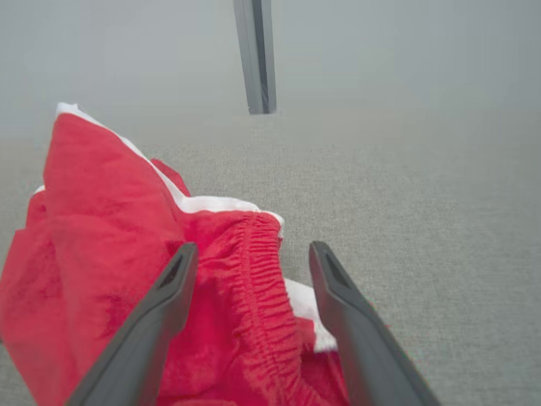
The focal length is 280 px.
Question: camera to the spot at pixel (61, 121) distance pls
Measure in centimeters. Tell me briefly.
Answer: The depth is 14.2 cm.

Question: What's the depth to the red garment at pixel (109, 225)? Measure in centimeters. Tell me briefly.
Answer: I'd say 11.4 cm.

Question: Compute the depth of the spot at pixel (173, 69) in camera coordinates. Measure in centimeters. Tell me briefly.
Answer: I'd say 61.8 cm.

